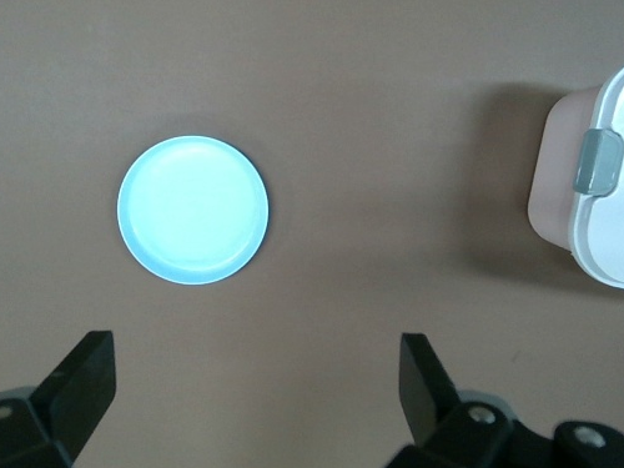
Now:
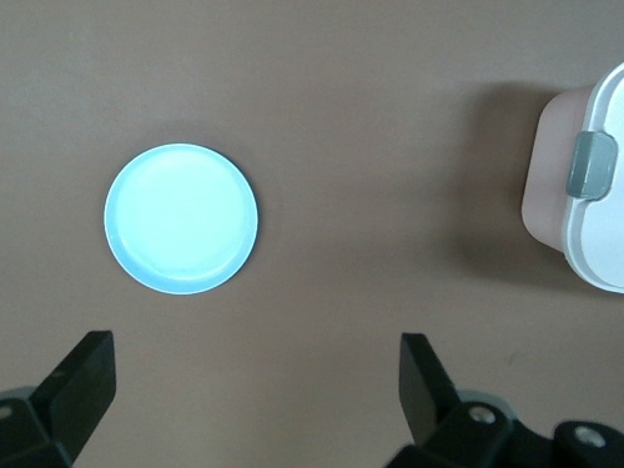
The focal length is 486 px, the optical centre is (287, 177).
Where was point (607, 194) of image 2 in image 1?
[613, 190]
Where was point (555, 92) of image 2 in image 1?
[563, 93]
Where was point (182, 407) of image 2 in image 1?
[189, 398]
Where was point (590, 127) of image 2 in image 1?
[598, 125]
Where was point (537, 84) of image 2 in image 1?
[545, 85]
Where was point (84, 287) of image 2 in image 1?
[95, 276]
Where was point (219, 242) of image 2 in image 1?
[229, 234]
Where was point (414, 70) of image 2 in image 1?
[425, 69]
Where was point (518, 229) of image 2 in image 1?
[524, 226]
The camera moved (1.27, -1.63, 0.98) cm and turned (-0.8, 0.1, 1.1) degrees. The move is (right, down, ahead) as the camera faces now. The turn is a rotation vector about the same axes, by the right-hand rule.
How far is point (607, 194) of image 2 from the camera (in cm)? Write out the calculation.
In image 1: (613, 190)
Lens distortion: small
Without the rotation = (613, 190) rotated by (0.8, -0.1, -1.1) degrees = (612, 177)
Disparity in y = 177 - 194 = -17 px
Pixels from centre = 177 - 177 = 0 px
Depth = (focal length × move down - pixels from centre × move ahead) / disparity = (486 × (-1.63) - 0 × 0.98) / (-17) = (-792.18 - 0) / (-17) = -792.18 / (-17) = 46.6 cm
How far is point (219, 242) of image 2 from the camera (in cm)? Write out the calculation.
In image 1: (229, 234)
Lens distortion: small
Without the rotation = (229, 234) rotated by (0.8, -0.1, -1.1) degrees = (229, 228)
Disparity in y = 228 - 242 = -14 px
Pixels from centre = 228 - 177 = 51 px
Depth = (focal length × move down - pixels from centre × move ahead) / disparity = (486 × (-1.63) - 51 × 0.98) / (-14) = (-792.18 - 49.98) / (-14) = -842.16 / (-14) = 60.2 cm
